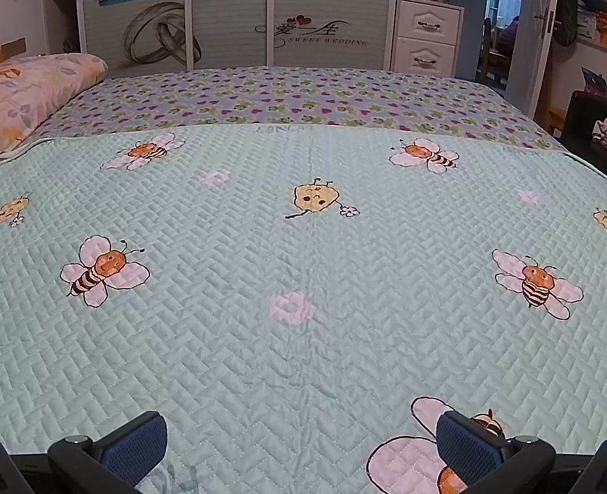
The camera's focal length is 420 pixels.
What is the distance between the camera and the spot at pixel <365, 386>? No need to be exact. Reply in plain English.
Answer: The distance from the camera to the spot at pixel <365, 386> is 0.4 m.
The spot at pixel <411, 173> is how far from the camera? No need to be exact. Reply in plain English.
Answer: The spot at pixel <411, 173> lies at roughly 0.8 m from the camera.
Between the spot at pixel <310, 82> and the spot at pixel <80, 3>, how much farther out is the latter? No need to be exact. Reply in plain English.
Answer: Behind the spot at pixel <310, 82>, at a greater camera distance, sits the spot at pixel <80, 3>, by 0.6 m.
